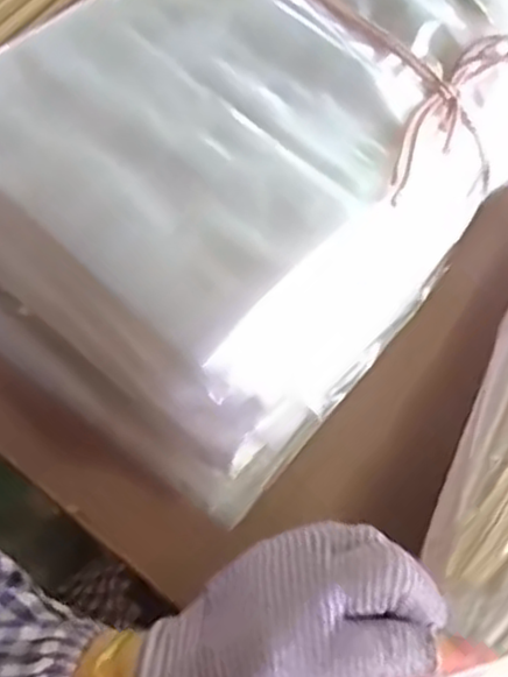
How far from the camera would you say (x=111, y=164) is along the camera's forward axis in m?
0.42

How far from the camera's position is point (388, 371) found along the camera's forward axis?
0.48 m

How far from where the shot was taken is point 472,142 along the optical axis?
455 millimetres

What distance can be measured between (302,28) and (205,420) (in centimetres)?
21.8

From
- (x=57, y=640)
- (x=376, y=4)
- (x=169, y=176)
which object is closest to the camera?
(x=57, y=640)

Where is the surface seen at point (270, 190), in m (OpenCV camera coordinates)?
(0.009, -0.073, 0.412)

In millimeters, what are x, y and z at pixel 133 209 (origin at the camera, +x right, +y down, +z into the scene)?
(-58, -63, 415)

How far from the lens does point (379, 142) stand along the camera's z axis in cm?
42.0

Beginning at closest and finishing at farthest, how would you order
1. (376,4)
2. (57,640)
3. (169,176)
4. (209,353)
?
(57,640) < (209,353) < (169,176) < (376,4)

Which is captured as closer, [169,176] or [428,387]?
[169,176]

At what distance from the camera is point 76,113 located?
437 millimetres

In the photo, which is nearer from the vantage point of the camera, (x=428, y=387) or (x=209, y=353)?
(x=209, y=353)

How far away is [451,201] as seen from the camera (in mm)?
446

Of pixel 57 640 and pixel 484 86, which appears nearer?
pixel 57 640

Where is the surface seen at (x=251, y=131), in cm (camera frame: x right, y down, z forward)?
(-0.1, -10.7, 43.1)

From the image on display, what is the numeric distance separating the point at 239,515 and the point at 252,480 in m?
0.02

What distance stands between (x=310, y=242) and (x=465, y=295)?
15.8 cm

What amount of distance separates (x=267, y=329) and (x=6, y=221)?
148 mm

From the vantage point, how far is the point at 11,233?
1.411 ft

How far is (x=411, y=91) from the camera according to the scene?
447mm

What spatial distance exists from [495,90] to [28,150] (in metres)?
0.26

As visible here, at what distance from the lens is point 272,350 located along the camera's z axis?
38.9 cm

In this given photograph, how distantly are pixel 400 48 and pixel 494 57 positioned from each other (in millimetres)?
53
